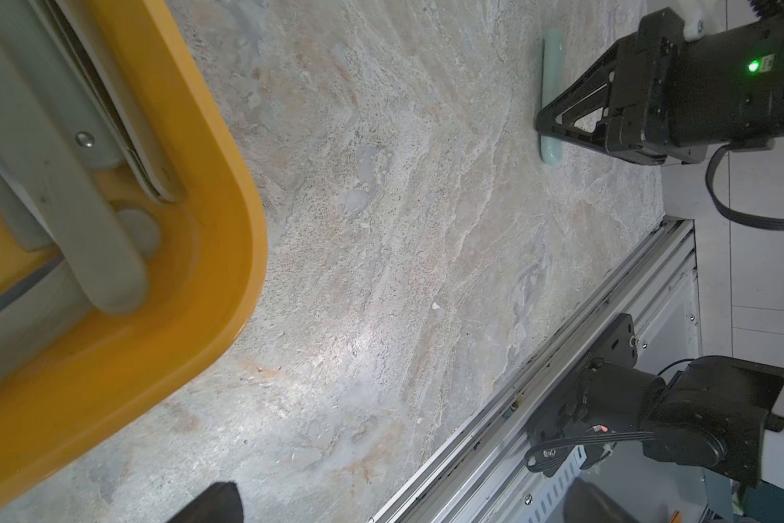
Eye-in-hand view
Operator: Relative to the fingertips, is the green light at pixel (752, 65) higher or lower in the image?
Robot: The green light at pixel (752, 65) is higher in the image.
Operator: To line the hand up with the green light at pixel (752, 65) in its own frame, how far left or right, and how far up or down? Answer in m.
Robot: It's 0.194 m to the right and 0.107 m up in the gripper's frame.
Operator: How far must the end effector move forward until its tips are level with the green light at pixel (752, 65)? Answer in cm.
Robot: Roughly 16.7 cm.
